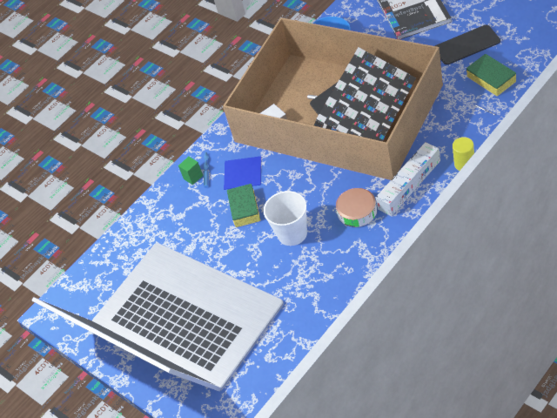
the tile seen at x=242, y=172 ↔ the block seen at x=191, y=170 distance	0.12 meters
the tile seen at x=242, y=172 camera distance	2.46 meters
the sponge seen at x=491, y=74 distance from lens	2.47 meters
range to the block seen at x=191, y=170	2.44 meters
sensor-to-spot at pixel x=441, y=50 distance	2.58 meters
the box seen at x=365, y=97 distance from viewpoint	2.41 meters
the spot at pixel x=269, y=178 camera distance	2.44 meters
